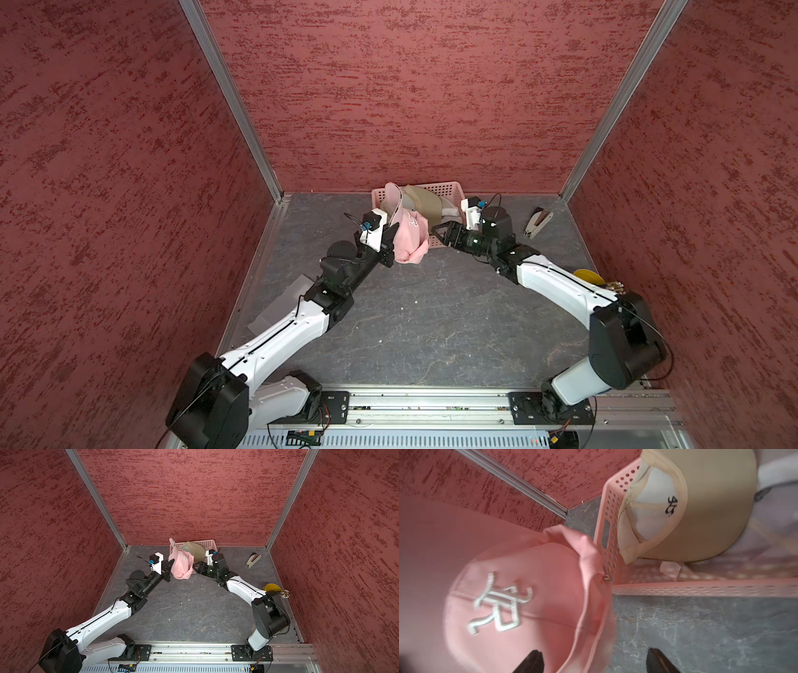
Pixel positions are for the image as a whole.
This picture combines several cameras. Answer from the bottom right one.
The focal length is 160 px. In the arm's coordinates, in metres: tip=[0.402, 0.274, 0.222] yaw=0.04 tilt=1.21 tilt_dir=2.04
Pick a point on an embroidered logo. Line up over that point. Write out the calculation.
Embroidered logo: pixel (501, 605)
Going straight down, the gripper lands at: (710, 668)
Offset right in the image: about -0.062 m
Offset up in the image: about 0.035 m
Image right, in the arm's axes = (cos(yaw), sin(yaw)) = (cos(0.04), sin(0.04)) = (0.999, 0.040)
Image up, in the arm's axes = (-sin(yaw), cos(yaw)) = (-0.040, 0.999)
Move = offset right * image right + offset up * image up = -0.062 * (0.999, 0.040) + 0.035 * (-0.040, 0.999) = (-0.063, 0.032) m
Goal = tip + move = (0.402, 0.274) + (-0.063, 0.032) = (0.339, 0.306) m
Distance to move = sqrt((-0.063)^2 + 0.032^2) = 0.071 m
Lined up before the move (within 0.02 m)? 0.071 >= 0.02, so no
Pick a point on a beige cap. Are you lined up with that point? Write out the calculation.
Beige cap: pixel (715, 500)
Going straight down, the gripper lands at: (710, 668)
Offset right in the image: about 0.084 m
Offset up in the image: about 0.191 m
Image right, in the arm's axes = (cos(yaw), sin(yaw)) = (cos(0.04), sin(0.04)) = (0.999, 0.040)
Image up, in the arm's axes = (-sin(yaw), cos(yaw)) = (-0.040, 0.999)
Move = offset right * image right + offset up * image up = 0.084 * (0.999, 0.040) + 0.191 * (-0.040, 0.999) = (0.076, 0.194) m
Goal = tip + move = (0.402, 0.274) + (0.076, 0.194) = (0.478, 0.468) m
Distance to move = sqrt(0.076^2 + 0.194^2) = 0.208 m
Lined up (within 0.02 m)? 0.208 >= 0.02, so no
